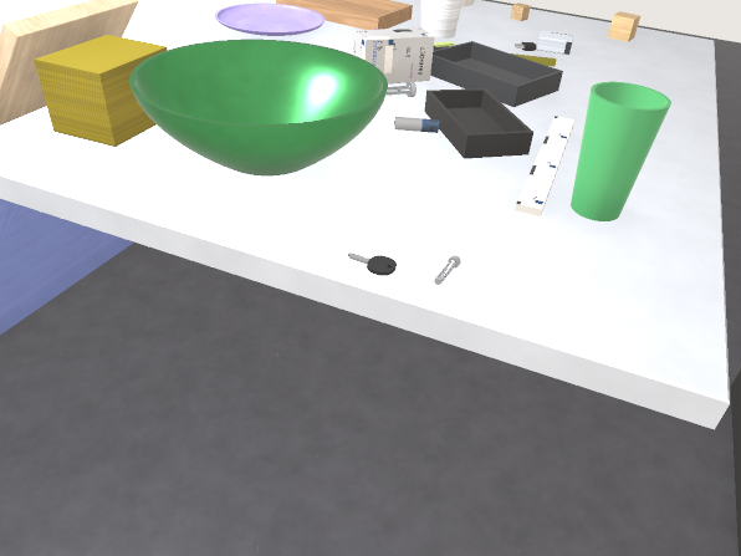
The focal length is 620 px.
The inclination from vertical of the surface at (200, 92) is 43 deg.
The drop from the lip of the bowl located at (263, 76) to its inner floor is 3 inches.
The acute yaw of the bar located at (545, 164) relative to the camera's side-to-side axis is 68 deg.
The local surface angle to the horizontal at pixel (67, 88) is 90 deg.
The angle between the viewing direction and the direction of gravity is 54 deg.
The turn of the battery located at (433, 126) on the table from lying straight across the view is 3 deg.
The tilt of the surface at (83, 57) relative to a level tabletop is 0 deg.
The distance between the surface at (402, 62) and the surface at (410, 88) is 2 inches.
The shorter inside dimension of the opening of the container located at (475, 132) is 3 inches.
